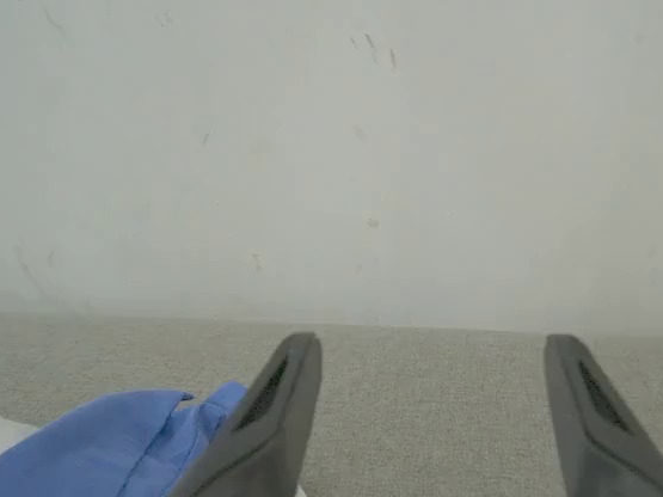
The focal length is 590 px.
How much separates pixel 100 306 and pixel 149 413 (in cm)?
41.2

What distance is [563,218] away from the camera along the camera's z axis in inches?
20.92

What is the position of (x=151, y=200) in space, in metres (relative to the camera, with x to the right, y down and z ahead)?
(-0.176, -0.047, 0.626)

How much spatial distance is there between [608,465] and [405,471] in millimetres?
263

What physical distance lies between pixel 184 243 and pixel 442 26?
0.336m

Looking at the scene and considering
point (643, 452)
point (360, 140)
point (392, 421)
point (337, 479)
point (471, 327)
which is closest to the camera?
point (643, 452)

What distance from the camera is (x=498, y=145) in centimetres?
51.7

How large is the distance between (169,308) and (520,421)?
1.457ft

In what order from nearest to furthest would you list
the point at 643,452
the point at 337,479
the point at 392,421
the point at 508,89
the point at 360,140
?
the point at 643,452 < the point at 337,479 < the point at 392,421 < the point at 508,89 < the point at 360,140

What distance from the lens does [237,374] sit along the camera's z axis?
1.397ft

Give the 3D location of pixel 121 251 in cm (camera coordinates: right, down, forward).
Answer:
(-21.7, 0.4, 66.4)

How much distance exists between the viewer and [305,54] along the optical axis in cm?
52.4

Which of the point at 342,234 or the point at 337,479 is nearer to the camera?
the point at 337,479

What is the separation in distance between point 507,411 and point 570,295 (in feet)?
0.811

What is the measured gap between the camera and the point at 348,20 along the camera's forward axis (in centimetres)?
50.3

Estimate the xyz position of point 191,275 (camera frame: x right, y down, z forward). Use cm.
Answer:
(-14.5, 3.0, 65.7)

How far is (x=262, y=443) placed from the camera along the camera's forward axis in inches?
3.37

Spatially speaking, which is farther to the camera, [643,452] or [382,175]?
[382,175]

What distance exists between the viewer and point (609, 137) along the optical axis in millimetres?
490

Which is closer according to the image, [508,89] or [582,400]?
[582,400]

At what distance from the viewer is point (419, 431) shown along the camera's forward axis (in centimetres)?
34.8

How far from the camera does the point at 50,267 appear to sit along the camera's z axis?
695 millimetres

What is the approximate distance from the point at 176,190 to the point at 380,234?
0.205 m
